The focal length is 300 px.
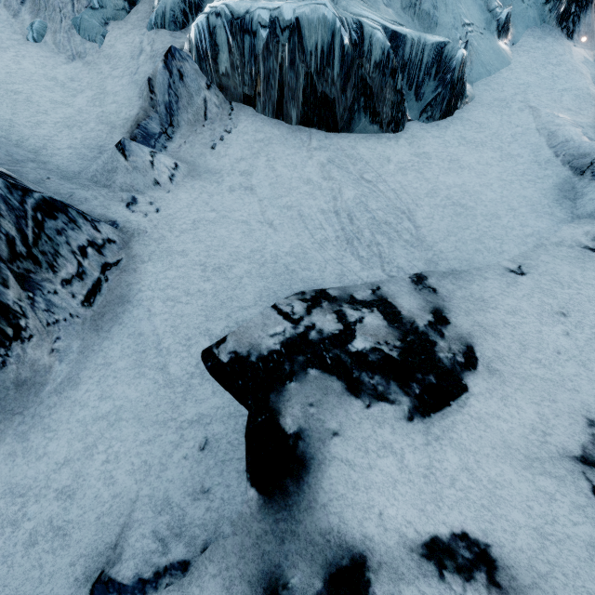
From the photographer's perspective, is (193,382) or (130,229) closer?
(193,382)

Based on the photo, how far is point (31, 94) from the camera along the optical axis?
14.4ft

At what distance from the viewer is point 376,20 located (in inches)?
192

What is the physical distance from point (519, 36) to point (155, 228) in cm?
904

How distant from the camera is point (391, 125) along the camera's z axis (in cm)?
498

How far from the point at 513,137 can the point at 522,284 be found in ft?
11.0

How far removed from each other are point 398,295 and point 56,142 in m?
5.01

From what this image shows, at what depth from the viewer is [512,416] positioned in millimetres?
2699

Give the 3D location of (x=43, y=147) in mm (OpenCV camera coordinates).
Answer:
(-3405, -2011, 3984)

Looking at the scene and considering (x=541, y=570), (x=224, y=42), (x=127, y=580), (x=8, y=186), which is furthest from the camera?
(x=224, y=42)

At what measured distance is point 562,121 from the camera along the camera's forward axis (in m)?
5.51

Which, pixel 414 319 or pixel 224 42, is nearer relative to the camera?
pixel 414 319

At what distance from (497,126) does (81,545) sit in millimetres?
8164

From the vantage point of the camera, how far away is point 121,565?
91.0 inches

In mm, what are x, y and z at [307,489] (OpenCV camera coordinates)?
(81, 1602, 2482)

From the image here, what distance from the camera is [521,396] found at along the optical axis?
284 cm

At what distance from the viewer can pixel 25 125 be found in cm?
411

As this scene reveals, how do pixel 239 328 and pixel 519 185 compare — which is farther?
pixel 519 185

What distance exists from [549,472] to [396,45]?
6214 millimetres

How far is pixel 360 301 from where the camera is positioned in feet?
11.5

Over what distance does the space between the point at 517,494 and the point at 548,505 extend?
0.20 m

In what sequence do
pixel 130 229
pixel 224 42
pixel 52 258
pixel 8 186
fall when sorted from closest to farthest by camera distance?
pixel 8 186 → pixel 52 258 → pixel 130 229 → pixel 224 42

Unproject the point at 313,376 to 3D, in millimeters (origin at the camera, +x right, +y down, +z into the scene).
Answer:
(162, 781, 2959)
